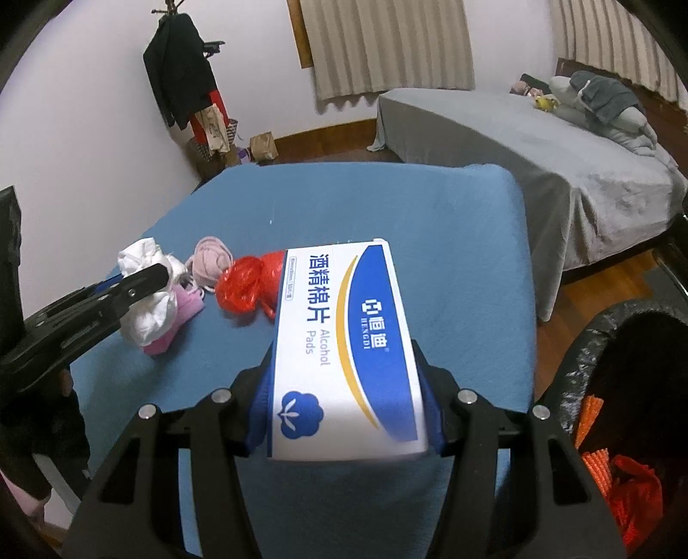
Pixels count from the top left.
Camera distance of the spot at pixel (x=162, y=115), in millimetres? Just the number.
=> 1135
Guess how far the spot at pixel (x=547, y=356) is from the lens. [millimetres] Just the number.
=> 585
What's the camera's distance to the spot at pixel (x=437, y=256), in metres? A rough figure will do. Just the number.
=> 0.23
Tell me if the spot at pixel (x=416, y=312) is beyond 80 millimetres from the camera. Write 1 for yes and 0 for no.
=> 1
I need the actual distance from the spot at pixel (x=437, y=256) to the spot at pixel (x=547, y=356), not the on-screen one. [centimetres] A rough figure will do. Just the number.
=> 67
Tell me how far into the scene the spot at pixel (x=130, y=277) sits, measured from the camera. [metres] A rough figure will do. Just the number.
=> 0.13
